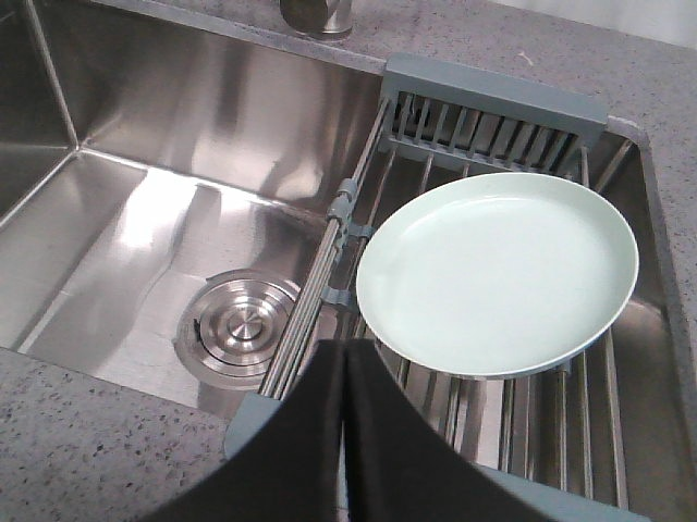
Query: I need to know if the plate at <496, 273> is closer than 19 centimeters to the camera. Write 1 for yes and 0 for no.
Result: 0
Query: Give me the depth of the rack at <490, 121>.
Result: Approximately 49.1 centimeters.
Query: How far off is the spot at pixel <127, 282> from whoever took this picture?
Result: Approximately 55.0 centimeters.
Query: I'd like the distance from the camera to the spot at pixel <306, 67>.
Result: Approximately 50.9 centimeters.
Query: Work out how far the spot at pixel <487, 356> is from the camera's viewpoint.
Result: Approximately 33.8 centimeters.
